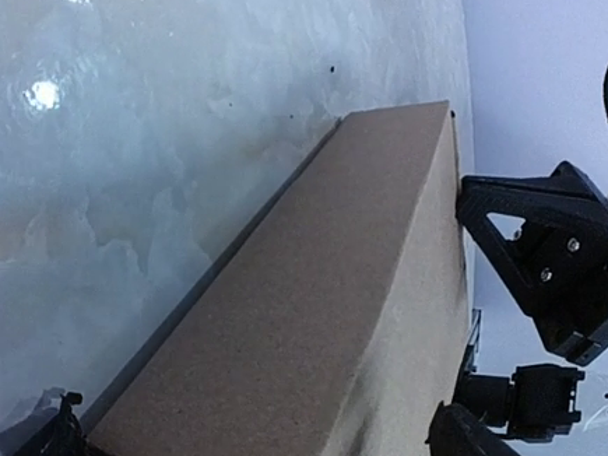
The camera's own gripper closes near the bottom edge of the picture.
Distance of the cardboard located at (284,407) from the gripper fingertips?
The gap is 10 mm.
